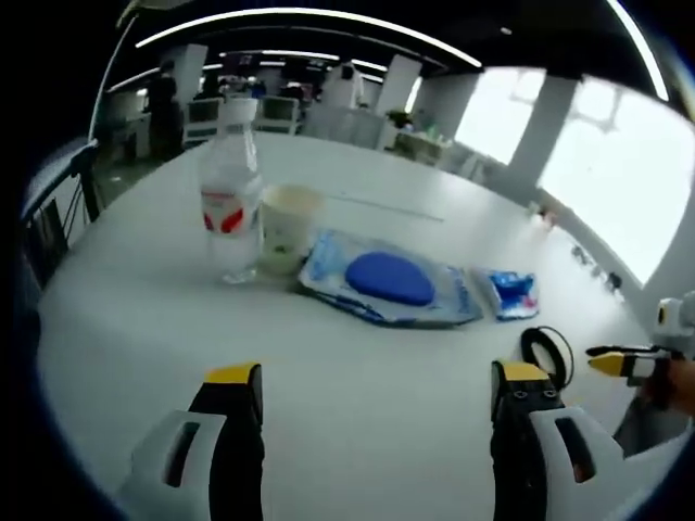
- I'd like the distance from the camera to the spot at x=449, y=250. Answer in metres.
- 0.404 m.
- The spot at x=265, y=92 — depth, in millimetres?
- 2434 mm.
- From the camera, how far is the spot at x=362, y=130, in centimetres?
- 114.3 cm.
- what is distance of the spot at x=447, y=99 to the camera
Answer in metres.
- 3.738 m.
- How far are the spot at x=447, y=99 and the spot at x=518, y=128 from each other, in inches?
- 88.6 in.
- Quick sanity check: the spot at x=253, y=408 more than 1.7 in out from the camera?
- Yep.
